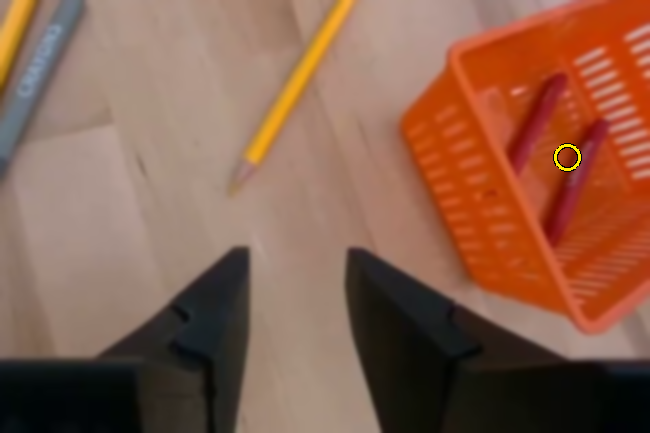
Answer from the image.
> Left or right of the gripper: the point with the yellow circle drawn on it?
right
